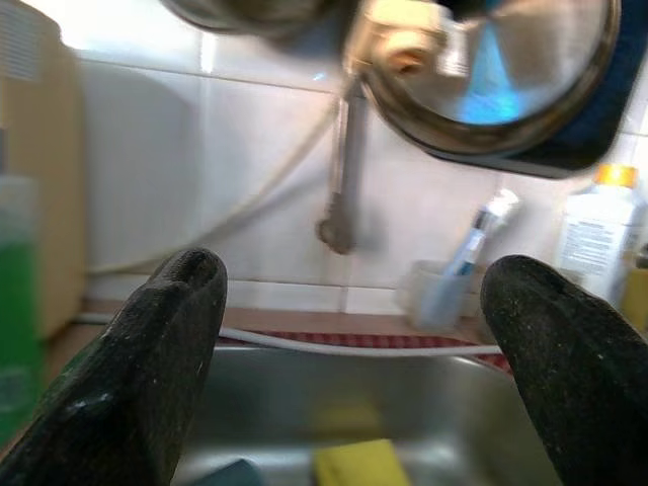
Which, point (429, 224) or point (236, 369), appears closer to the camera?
point (236, 369)

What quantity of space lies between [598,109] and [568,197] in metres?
0.11

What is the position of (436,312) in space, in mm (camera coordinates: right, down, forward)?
(134, 87, 494)

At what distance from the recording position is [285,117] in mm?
478

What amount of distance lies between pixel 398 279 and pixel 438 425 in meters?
0.18

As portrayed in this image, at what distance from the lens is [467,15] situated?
41.5cm

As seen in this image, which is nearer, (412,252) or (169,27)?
(169,27)

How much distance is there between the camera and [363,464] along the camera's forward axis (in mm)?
453

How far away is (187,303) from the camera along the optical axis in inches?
2.95

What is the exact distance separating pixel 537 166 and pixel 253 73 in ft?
1.20

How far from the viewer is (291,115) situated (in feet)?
1.57

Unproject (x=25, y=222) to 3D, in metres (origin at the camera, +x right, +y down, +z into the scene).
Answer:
(-0.178, -0.011, 0.239)

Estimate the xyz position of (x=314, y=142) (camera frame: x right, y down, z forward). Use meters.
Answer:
(-0.015, -0.117, 0.486)

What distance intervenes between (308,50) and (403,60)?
210 millimetres

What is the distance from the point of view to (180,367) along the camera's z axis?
71 millimetres

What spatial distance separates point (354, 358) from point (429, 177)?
0.802 ft

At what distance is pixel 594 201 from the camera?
48.5 centimetres

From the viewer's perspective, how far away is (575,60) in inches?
16.20

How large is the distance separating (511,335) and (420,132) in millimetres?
410

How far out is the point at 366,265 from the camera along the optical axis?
535mm

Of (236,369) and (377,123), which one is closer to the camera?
(236,369)
